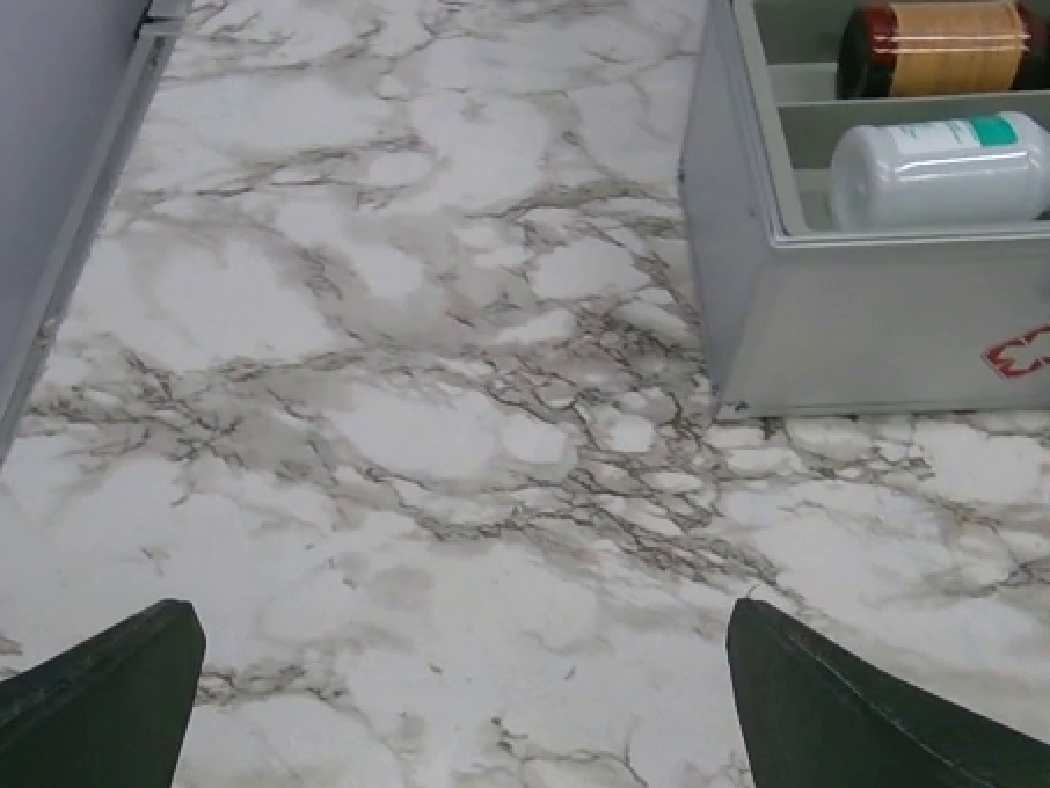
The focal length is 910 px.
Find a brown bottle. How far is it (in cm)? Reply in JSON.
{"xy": [902, 47], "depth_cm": 35.7}
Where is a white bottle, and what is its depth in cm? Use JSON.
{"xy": [995, 168], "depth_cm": 32.6}
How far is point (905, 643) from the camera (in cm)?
37.4
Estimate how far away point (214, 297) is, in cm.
46.6
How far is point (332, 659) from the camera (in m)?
0.380
